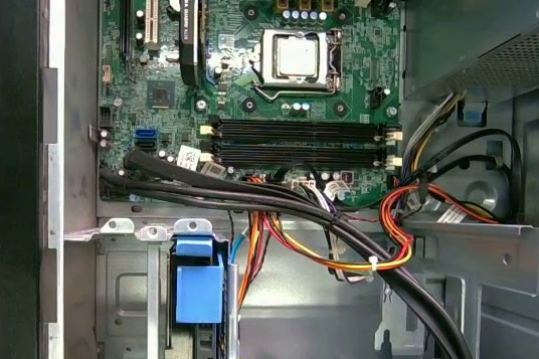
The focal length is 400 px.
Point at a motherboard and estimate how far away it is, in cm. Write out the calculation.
Location: (235, 79)
Edge pixels: (99, 88), (398, 92)
Size in the image = sqrt((398 - 99)^2 + (92 - 88)^2) = 299 px
Actual size: about 24.5 cm
Depth = focal length * actual size / size in the image = 400 * 24.5 / 299 = 32.8 cm
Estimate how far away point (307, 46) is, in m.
0.319
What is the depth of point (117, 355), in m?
0.332
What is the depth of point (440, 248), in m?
0.273
